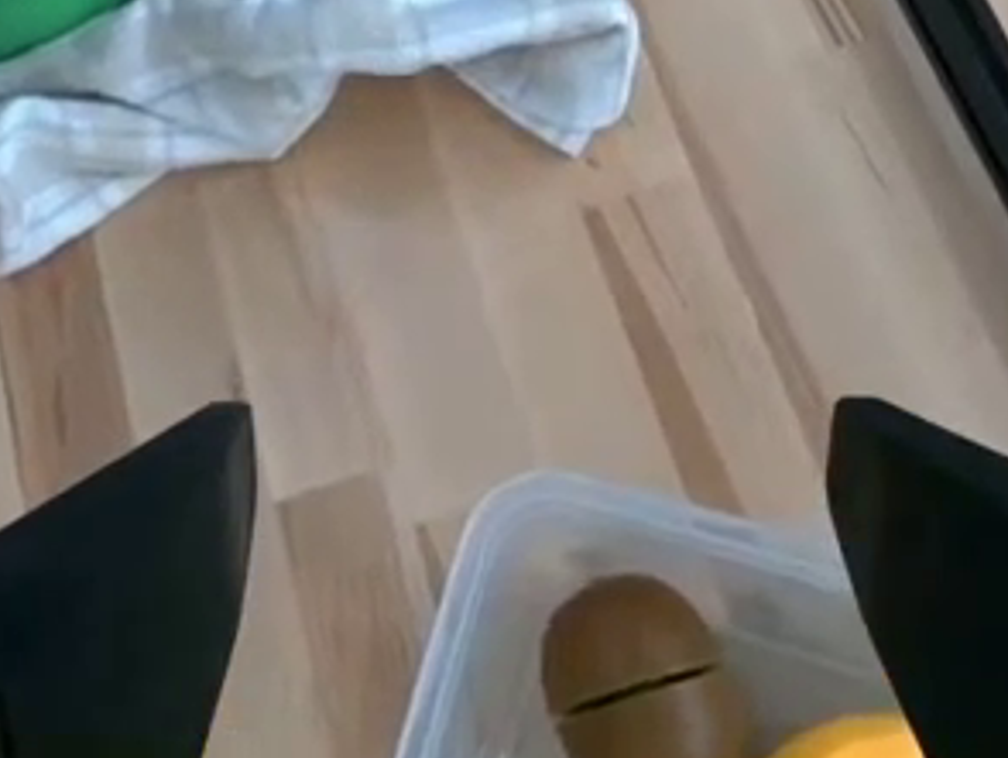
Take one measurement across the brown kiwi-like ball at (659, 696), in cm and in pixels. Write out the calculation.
True size ≈ 4.9 cm
Endpoints: (563, 740), (720, 670)
Size in the image = √((720 − 563)² + (740 − 670)²) = 172 px
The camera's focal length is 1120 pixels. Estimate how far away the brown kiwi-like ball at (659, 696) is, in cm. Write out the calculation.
Depth = focal length × true size ÷ size in the image = 1120 × 4.9 ÷ 172 = 31.9 cm
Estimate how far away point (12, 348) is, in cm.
41.7
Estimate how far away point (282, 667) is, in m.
0.370
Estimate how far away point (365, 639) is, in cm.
37.0
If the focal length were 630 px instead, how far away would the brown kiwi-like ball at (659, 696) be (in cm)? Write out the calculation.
Depth = focal length × true size ÷ size in the image = 630 × 4.9 ÷ 172 = 17.9 cm
